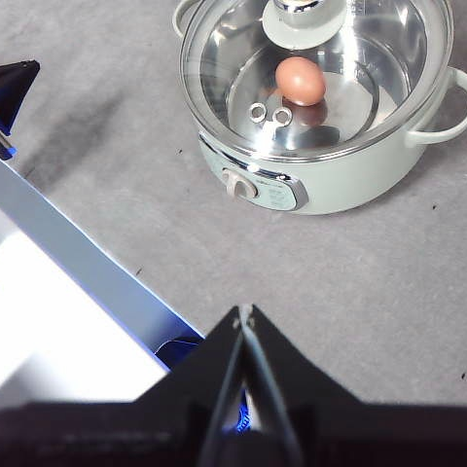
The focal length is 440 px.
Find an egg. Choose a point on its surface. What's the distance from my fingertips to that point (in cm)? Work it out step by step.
Where the fingertips would meet: at (244, 316), depth ≈ 13.4 cm
Egg: at (301, 82), depth ≈ 43.8 cm
Forward = object depth - fingertip depth = 43.8 - 13.4 = 30.4 cm
Right of the fingertips ≈ 5.6 cm
Down from the fingertips ≈ -17.6 cm
Total distance = sqrt(forward^2 + right^2 + down^2) = sqrt(30.4^2 + 5.6^2 + (-17.6)^2) = 35.6 cm
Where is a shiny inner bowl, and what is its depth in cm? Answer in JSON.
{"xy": [383, 63], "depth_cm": 46.0}
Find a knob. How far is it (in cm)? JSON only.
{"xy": [238, 185], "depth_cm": 40.8}
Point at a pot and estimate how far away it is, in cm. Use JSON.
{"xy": [329, 156], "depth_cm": 35.5}
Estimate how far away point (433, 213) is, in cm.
45.2
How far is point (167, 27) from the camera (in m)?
0.615
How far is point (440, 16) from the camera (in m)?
0.378
